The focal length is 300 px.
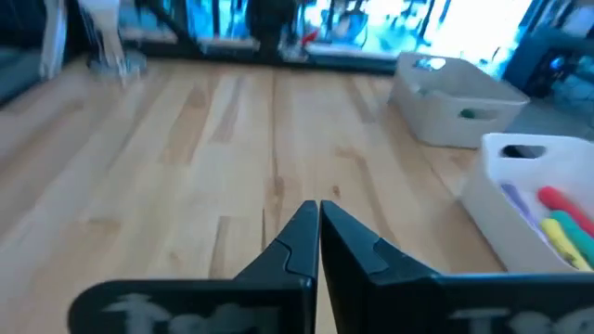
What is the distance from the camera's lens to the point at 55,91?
0.468m

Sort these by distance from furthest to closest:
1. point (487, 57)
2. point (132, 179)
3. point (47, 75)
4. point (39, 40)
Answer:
point (487, 57)
point (39, 40)
point (47, 75)
point (132, 179)

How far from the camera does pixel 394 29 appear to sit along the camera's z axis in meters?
4.354

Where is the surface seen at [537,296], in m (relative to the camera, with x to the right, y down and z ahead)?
(0.028, 0.015, 0.035)

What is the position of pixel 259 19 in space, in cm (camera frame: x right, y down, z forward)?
(-6.8, -27.9, 57.7)

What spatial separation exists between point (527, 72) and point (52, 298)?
3.685 m

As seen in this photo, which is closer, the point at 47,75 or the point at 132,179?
the point at 132,179

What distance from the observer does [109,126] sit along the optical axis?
407 mm

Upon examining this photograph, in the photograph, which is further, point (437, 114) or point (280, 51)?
point (280, 51)

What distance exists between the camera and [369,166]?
398 millimetres

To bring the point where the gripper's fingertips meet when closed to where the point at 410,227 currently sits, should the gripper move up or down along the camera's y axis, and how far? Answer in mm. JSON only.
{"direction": "down", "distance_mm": 48}

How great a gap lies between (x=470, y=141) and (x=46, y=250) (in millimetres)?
519

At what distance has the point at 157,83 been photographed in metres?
0.526

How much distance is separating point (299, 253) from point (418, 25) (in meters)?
5.110

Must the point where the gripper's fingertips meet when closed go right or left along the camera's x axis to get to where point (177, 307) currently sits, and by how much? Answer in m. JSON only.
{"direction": "left", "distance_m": 0.024}

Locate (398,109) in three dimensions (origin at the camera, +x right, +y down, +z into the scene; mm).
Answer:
(181, -97, 530)

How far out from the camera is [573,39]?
2.616m

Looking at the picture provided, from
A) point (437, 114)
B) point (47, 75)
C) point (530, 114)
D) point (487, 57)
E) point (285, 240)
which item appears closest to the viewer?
point (285, 240)

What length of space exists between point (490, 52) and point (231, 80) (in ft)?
14.506

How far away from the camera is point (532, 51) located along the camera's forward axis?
2.826 metres

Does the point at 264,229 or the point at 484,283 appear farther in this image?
the point at 264,229

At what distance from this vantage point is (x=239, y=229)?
0.296 m

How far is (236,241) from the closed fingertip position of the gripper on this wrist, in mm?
194

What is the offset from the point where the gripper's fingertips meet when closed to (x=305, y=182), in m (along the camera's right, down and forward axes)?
(0.002, 0.002, 0.252)

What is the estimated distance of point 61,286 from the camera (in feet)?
0.766

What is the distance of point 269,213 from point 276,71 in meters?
0.391

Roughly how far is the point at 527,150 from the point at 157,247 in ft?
1.483
